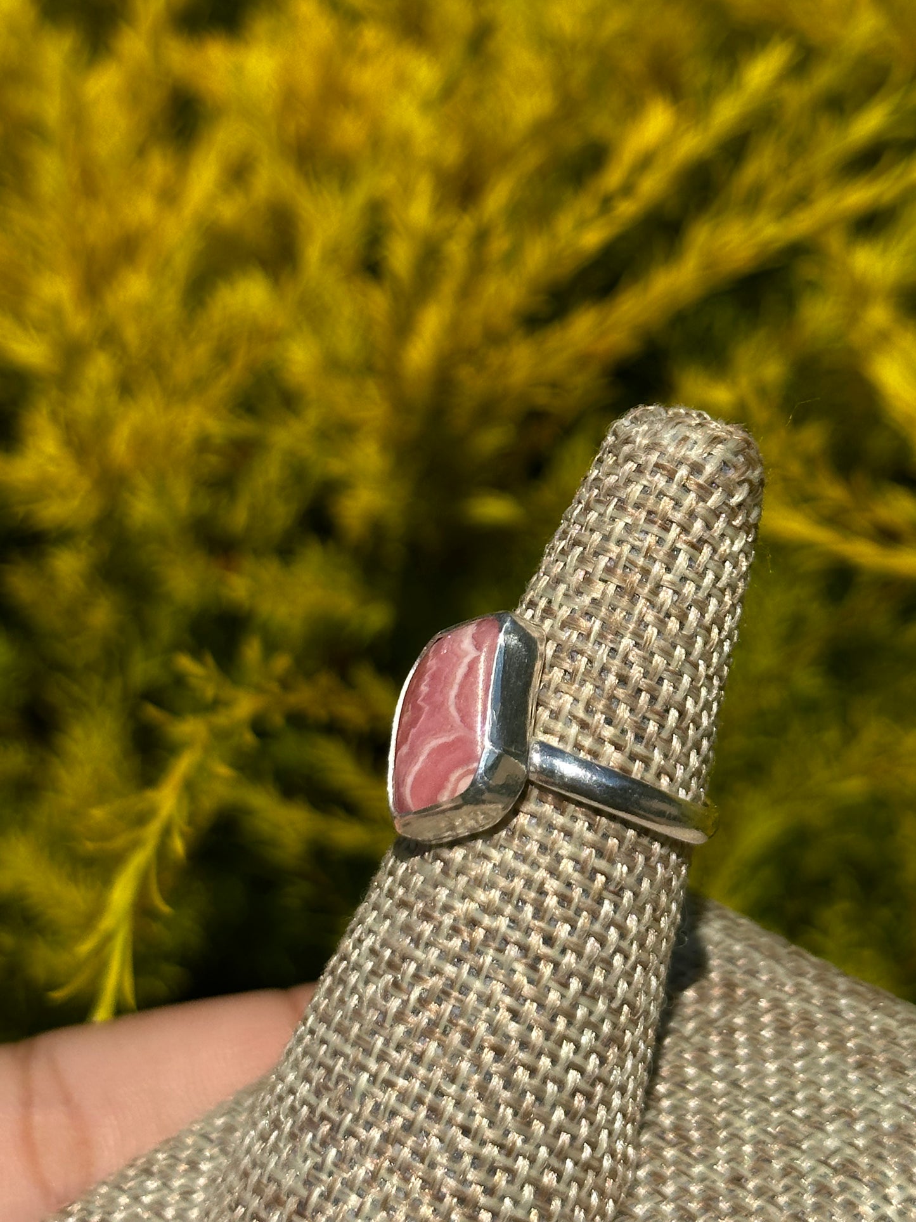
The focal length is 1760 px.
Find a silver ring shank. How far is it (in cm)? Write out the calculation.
Location: (618, 793)
Edges: (528, 756), (714, 830)
Span in pixels = √((714 − 528)² + (830 − 756)²) = 200 px
Actual span ≈ 1.5 cm
Depth = focal length × actual span ÷ span in pixels = 1760 × 1.5 ÷ 200 = 13.2 cm
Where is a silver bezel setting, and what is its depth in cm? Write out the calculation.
Location: (496, 738)
Edges: (442, 841), (530, 623)
Span in pixels = √((530 − 442)² + (841 − 623)²) = 235 px
Actual span ≈ 1.8 cm
Depth = focal length × actual span ÷ span in pixels = 1760 × 1.8 ÷ 235 = 13.5 cm
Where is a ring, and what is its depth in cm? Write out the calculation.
Location: (496, 743)
Edges: (400, 697), (706, 838)
Span in pixels = √((706 − 400)² + (838 − 697)²) = 337 px
Actual span ≈ 2.6 cm
Depth = focal length × actual span ÷ span in pixels = 1760 × 2.6 ÷ 337 = 13.6 cm
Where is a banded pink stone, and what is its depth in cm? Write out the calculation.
Location: (444, 716)
Edges: (414, 809), (482, 616)
Span in pixels = √((482 − 414)² + (809 − 616)²) = 205 px
Actual span ≈ 1.6 cm
Depth = focal length × actual span ÷ span in pixels = 1760 × 1.6 ÷ 205 = 13.7 cm
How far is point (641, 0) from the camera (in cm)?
16.8
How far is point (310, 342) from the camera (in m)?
0.172
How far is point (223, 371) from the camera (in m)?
0.174
